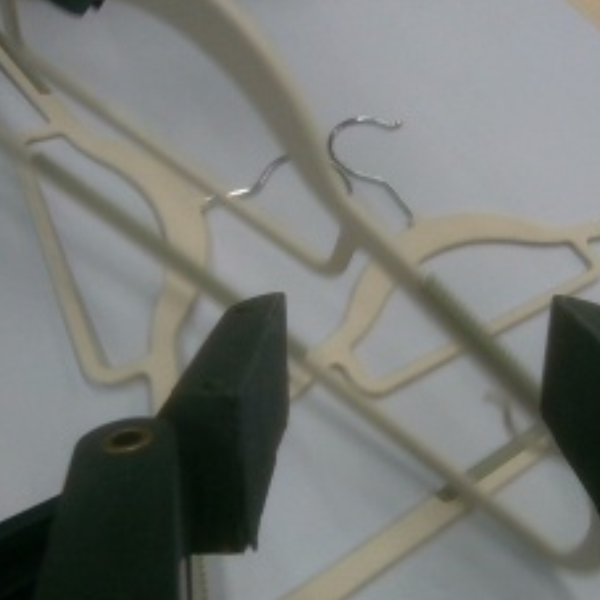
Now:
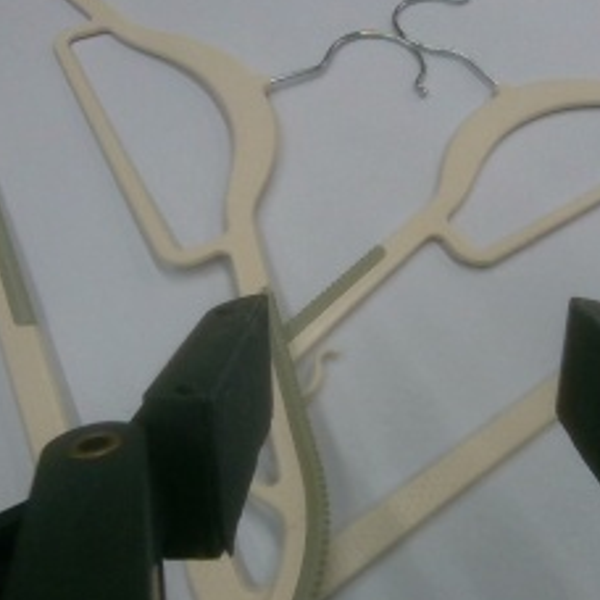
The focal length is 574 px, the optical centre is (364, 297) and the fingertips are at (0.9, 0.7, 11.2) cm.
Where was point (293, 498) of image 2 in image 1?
out of view
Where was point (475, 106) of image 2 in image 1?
[391, 235]
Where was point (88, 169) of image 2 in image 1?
[30, 279]
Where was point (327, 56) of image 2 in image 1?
[263, 177]
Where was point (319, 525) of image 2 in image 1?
out of view
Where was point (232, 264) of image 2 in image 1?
[151, 384]
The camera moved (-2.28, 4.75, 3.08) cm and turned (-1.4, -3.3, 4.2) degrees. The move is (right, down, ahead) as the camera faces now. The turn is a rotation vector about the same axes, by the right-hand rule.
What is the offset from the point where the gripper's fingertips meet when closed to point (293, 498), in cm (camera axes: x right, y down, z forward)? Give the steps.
In image 1: out of view, so can't triangulate
Depth by eye ≈ 16.5 cm
Right of the camera = (x − centre x) × depth / focal length = (293 − 364) × 16.5 / 574 = -2.0 cm
Down from the camera = (y − centre y) × depth / focal length = (498 − 297) × 16.5 / 574 = 5.8 cm
From the fingertips = (right, down, depth) − fingertips = (-2.0, 5.8, 16.5) − (0.9, 0.7, 11.2) = (-2.9, 5.1, 5.3) cm
Would closing now pinch that exact spot? no
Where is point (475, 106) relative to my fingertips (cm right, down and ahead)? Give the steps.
In image 1: (391, 235)
Lens distortion: small
With the camera's turn undone = (391, 235) rotated by (1.4, 3.3, -4.2) degrees = (419, 217)
Shift in y = 217 − 106 = 111 px
Pixels from centre = 217 − 297 = -80 px
Depth = (focal length × move down − pixels from centre × move ahead) / shift = (574 × 4.75 − (-80) × 3.08) / 111 = (2726.5 − (-246.4)) / 111 = 2972.9 / 111 = 26.8 cm
Right of the camera = (x − centre x) × depth / focal length = (475 − 364) × 26.8 / 574 = 5.2 cm
Down from the camera = (y − centre y) × depth / focal length = (106 − 297) × 26.8 / 574 = -8.9 cm
From the fingertips = (right, down, depth) − fingertips = (5.2, -8.9, 26.8) − (0.9, 0.7, 11.2) = (4.3, -9.6, 15.6) cm
Would closing now pinch that exact spot? no
